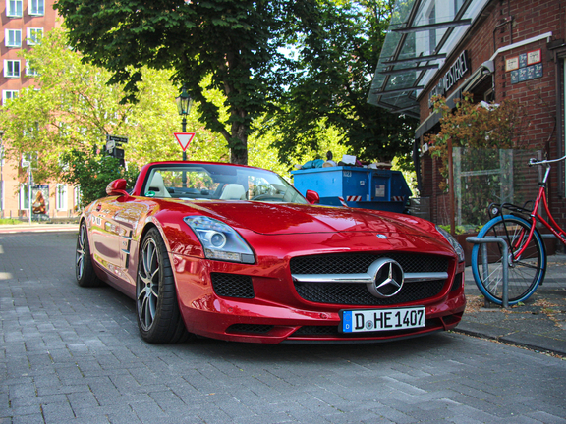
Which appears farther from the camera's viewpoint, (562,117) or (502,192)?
(562,117)

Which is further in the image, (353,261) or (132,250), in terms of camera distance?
(132,250)

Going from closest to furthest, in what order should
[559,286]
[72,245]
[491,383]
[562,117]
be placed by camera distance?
[491,383] → [559,286] → [562,117] → [72,245]

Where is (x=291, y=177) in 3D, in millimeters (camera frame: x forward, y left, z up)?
(16405, -250, 1046)

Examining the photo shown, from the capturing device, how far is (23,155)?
117 ft

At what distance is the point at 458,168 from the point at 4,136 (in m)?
32.5

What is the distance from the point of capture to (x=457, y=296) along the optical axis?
12.0ft

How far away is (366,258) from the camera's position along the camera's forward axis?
328cm

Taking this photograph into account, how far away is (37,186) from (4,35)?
21.4m

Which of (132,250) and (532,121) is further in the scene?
(532,121)

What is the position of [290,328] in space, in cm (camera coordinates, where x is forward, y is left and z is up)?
(308, -4, -66)

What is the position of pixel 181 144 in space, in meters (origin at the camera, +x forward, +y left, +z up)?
(14.36, 2.67, 1.76)

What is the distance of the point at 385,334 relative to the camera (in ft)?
10.7

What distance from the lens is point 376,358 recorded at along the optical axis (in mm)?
3331

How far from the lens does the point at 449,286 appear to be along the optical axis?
3600mm

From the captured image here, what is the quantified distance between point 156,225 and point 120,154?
40.0ft

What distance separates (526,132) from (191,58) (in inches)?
403

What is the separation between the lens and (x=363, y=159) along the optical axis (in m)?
22.6

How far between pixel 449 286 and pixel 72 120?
3142cm

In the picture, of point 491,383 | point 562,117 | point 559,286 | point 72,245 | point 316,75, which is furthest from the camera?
point 316,75

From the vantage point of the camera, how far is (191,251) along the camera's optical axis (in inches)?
130

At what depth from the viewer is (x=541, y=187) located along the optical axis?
194 inches

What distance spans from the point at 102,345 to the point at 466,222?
4958 mm
